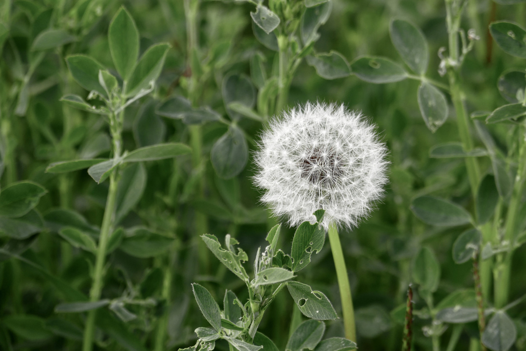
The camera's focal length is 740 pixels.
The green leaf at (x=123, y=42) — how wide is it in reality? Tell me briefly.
1.1 cm, roughly.
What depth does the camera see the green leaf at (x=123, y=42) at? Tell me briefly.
27.9 cm, roughly.
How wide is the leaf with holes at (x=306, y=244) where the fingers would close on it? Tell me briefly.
Roughly 0.9 cm.
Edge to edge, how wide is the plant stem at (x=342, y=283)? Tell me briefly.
Close to 0.3 cm.
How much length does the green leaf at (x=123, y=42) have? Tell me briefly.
I'd put the green leaf at (x=123, y=42) at 2.8 cm.
